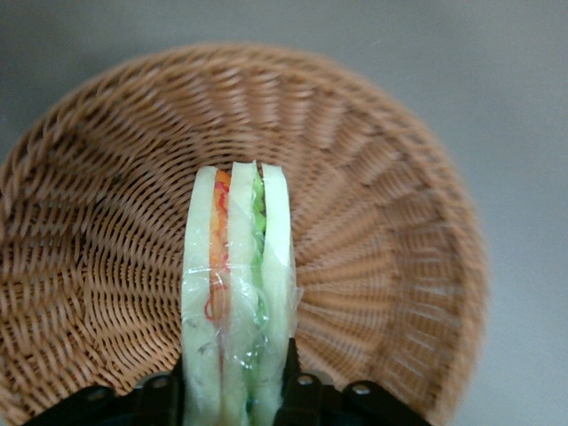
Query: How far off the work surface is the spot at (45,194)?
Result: 1.6 inches.
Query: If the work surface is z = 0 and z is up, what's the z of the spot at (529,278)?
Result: 0.0 inches.
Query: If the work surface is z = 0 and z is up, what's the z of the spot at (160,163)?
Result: 0.6 inches.
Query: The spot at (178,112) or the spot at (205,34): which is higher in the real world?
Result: The spot at (178,112).
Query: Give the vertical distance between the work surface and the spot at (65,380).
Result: 1.4 inches.
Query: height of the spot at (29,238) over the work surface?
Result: 1.6 inches.
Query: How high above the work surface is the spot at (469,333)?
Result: 2.0 inches.
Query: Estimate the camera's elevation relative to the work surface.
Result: 9.6 inches.
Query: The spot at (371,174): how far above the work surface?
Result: 0.8 inches.
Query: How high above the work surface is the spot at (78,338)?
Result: 1.0 inches.
